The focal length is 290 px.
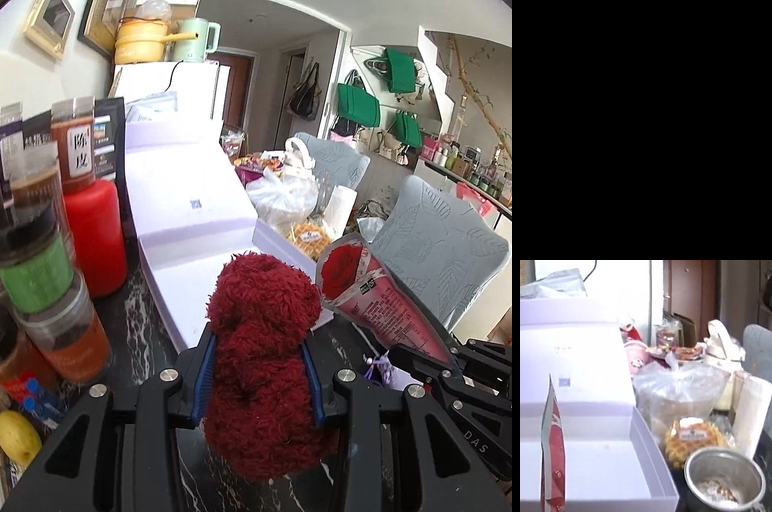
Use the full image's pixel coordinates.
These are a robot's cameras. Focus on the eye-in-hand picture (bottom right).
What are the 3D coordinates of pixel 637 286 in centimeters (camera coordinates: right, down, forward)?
(-0.8, -40.0, 111.1)

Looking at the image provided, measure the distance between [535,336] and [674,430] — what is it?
0.317 meters

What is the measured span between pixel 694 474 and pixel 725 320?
3.670 metres

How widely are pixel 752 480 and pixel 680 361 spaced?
31.9cm

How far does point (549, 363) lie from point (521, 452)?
0.548ft

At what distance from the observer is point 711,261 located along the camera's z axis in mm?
3726

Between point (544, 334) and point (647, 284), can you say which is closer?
point (544, 334)

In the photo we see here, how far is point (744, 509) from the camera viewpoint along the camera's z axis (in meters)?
0.260

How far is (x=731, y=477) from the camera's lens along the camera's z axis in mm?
343

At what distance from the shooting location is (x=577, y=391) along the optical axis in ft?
1.446

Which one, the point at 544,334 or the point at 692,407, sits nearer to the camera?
the point at 692,407

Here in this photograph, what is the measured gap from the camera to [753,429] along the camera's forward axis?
440 millimetres

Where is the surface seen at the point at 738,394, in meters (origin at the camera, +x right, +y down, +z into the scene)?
(0.185, 0.007, 0.552)

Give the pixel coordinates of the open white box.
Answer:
[569, 501]

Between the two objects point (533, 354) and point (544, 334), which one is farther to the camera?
point (544, 334)

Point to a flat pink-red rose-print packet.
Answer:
(554, 484)

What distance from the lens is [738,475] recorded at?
0.336m

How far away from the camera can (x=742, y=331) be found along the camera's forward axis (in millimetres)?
3318

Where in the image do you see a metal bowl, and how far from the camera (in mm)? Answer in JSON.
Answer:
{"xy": [725, 484], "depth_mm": 347}

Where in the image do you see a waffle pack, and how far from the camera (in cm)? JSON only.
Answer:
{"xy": [693, 436], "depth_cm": 39.4}
